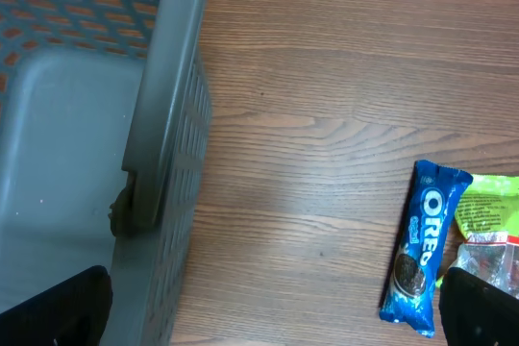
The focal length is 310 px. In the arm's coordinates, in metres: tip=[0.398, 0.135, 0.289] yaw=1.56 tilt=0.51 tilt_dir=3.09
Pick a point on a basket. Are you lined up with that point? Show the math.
Basket: at (87, 111)
Spot straight below the gripper: (265, 213)
Gap right in the image: about -0.211 m
Gap up in the image: about 0.120 m
Image right, in the arm's axes = (cos(yaw), sin(yaw)) = (cos(1.56), sin(1.56)) = (0.011, 1.000)
Image up, in the arm's axes = (-sin(yaw), cos(yaw)) = (-1.000, 0.011)
Move = gap right * image right + gap up * image up = -0.211 * (0.011, 1.000) + 0.120 * (-1.000, 0.011) = (-0.122, -0.210) m
New position = tip + move = (0.398, 0.135) + (-0.122, -0.210) = (0.276, -0.075) m
Distance to move = sqrt((-0.122)^2 + (-0.210)^2) = 0.243 m
Lined up (within 0.02 m)? 0.243 >= 0.02, so no
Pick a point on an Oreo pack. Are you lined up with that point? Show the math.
Oreo pack: at (441, 182)
Spot straight below the gripper: (265, 213)
Gap right in the image: about 0.204 m
Gap up in the image: about 0.039 m
Image right, in the arm's axes = (cos(yaw), sin(yaw)) = (cos(1.56), sin(1.56)) = (0.011, 1.000)
Image up, in the arm's axes = (-sin(yaw), cos(yaw)) = (-1.000, 0.011)
Move = gap right * image right + gap up * image up = 0.204 * (0.011, 1.000) + 0.039 * (-1.000, 0.011) = (-0.037, 0.204) m
New position = tip + move = (0.398, 0.135) + (-0.037, 0.204) = (0.361, 0.339) m
Distance to move = sqrt((-0.037)^2 + 0.204^2) = 0.207 m
Lined up (within 0.02 m)? 0.207 >= 0.02, so no
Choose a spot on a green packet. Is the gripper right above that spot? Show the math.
Green packet: at (510, 207)
Spot straight below the gripper: (265, 213)
Gap right in the image: about 0.285 m
Gap up in the image: about 0.011 m
Image right, in the arm's axes = (cos(yaw), sin(yaw)) = (cos(1.56), sin(1.56)) = (0.011, 1.000)
Image up, in the arm's axes = (-sin(yaw), cos(yaw)) = (-1.000, 0.011)
Move = gap right * image right + gap up * image up = 0.285 * (0.011, 1.000) + 0.011 * (-1.000, 0.011) = (-0.008, 0.285) m
New position = tip + move = (0.398, 0.135) + (-0.008, 0.285) = (0.390, 0.420) m
Distance to move = sqrt((-0.008)^2 + 0.285^2) = 0.285 m
Lined up (within 0.02 m)? 0.285 >= 0.02, so no
